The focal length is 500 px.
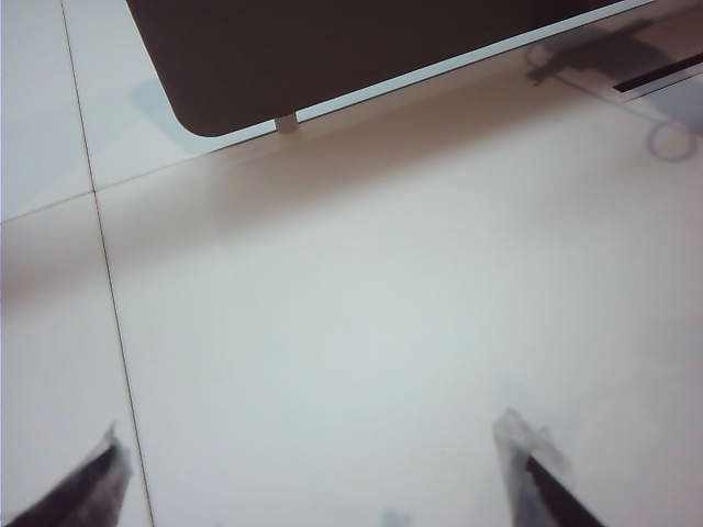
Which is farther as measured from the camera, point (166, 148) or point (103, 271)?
point (166, 148)

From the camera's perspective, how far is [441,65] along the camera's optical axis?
57.8 cm

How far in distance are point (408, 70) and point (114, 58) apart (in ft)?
1.359

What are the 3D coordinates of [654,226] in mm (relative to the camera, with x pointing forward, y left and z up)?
(392, -229, 30)

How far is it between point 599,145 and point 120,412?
0.451 metres

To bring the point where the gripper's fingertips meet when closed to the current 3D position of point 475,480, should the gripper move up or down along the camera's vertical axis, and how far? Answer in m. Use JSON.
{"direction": "down", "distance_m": 0.084}

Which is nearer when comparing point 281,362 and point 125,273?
point 281,362

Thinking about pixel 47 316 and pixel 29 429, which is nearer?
pixel 29 429

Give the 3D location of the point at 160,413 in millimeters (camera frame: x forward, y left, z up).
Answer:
(329, 131, -98)

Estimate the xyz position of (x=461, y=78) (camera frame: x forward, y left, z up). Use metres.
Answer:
(0.559, -0.113, 0.208)

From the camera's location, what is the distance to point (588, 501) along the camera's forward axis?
0.887ft

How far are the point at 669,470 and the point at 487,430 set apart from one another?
3.88 inches

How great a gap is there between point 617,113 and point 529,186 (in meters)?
0.141

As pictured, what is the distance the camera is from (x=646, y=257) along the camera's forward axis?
0.373 metres

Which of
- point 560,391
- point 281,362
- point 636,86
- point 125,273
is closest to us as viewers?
point 560,391

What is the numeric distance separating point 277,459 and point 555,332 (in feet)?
0.654

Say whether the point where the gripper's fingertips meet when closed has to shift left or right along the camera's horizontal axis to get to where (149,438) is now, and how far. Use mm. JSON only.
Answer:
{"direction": "left", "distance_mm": 125}

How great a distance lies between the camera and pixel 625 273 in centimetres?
36.5

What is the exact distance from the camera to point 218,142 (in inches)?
20.65

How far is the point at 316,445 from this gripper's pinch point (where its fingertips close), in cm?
22.3

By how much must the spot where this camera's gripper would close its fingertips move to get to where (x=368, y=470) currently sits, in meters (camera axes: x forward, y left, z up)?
(0.198, -0.014, -0.082)

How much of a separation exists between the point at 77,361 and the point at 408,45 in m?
0.414

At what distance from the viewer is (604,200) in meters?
0.416

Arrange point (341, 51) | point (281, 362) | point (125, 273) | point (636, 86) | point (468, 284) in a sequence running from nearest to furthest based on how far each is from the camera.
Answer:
1. point (281, 362)
2. point (468, 284)
3. point (125, 273)
4. point (341, 51)
5. point (636, 86)

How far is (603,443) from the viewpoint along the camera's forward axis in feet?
0.949

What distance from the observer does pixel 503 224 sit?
409mm

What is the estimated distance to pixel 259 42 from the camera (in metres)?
0.442
